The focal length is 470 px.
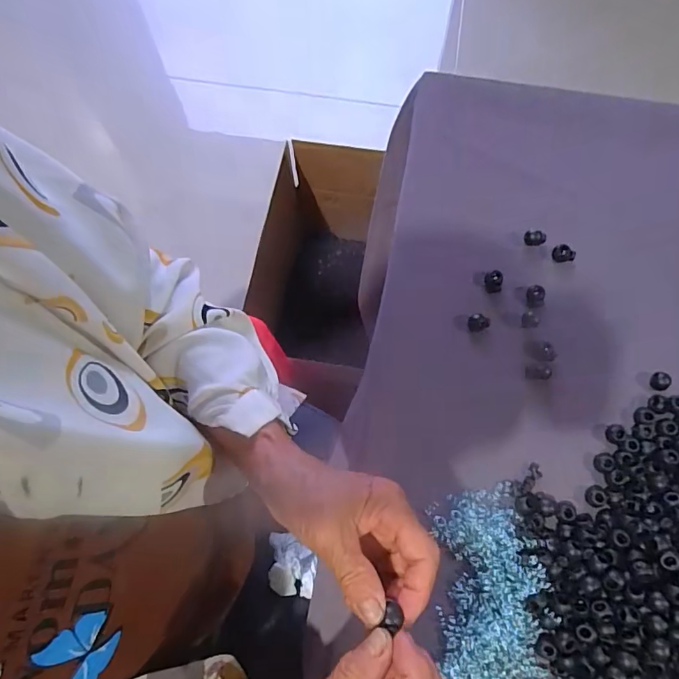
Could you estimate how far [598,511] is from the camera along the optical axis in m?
0.357

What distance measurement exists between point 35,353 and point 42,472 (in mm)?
56

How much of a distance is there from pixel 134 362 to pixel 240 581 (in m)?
0.227

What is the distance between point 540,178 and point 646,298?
7.14 inches

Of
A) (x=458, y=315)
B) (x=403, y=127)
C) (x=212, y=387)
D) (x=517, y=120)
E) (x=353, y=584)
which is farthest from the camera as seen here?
(x=403, y=127)

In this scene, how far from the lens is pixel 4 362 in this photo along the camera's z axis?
21.1 centimetres

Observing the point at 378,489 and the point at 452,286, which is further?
the point at 452,286

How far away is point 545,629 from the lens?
32.3 cm

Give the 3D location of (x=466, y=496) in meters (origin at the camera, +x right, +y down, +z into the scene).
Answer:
(0.104, 0.130, 0.367)

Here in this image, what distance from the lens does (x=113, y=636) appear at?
0.807 ft

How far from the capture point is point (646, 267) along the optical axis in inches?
19.16

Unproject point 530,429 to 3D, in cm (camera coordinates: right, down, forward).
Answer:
(16.3, 7.9, 38.7)

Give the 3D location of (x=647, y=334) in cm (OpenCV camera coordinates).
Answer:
(33.4, -0.2, 49.9)

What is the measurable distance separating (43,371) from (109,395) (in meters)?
0.035

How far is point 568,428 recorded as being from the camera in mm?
387

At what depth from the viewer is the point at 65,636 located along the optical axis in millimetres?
222

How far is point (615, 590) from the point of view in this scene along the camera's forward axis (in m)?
0.317

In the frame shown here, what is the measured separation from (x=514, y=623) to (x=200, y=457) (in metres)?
0.263

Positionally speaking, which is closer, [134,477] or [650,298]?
[134,477]

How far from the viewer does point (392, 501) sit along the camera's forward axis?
262 mm

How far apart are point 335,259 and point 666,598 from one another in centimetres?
75.5

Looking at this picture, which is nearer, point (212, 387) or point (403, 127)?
point (212, 387)

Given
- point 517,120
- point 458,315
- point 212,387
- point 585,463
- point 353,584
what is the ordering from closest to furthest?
point 353,584 → point 212,387 → point 585,463 → point 458,315 → point 517,120
